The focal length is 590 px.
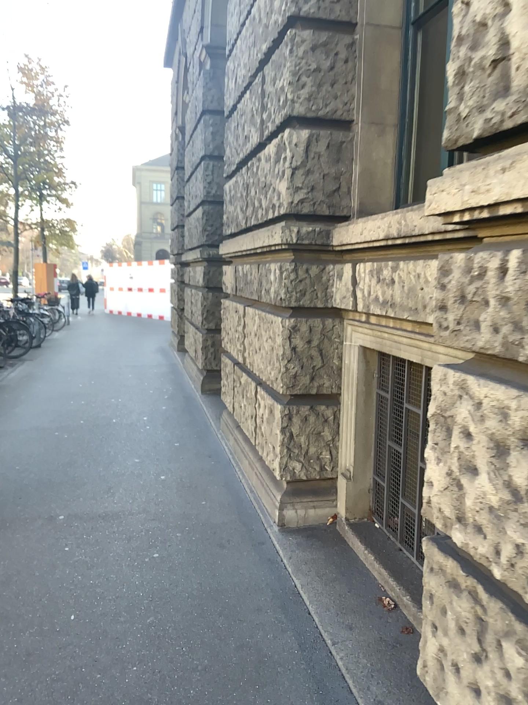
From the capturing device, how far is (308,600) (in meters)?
2.69

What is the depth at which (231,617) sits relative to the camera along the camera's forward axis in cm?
259

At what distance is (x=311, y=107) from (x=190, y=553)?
254cm

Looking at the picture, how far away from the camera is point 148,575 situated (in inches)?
116

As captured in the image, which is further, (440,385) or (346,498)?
(346,498)

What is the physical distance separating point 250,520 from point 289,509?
287 mm

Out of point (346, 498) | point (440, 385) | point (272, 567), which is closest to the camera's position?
point (440, 385)

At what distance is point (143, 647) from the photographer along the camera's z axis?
2391 mm

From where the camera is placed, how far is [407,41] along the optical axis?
10.4 ft

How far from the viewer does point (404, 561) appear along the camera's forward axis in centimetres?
284

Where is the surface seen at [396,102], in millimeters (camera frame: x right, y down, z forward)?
(727, -1324, 3199)

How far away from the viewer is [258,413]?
3.90 m

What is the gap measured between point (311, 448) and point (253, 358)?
897mm

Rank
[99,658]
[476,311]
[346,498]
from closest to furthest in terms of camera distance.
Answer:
[476,311], [99,658], [346,498]

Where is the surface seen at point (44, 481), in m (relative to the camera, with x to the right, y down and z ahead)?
(-1.60, 1.00, 4.29)

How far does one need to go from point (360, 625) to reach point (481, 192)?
191 centimetres

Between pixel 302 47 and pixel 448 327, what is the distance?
2381mm

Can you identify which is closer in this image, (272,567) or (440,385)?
(440,385)

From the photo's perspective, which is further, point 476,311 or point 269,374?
point 269,374

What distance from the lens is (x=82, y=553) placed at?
10.4ft

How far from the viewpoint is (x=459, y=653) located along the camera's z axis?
1517 mm

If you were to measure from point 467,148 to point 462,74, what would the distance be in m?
0.19

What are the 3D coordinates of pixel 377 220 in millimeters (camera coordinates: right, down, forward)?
(514, -561, 2645)
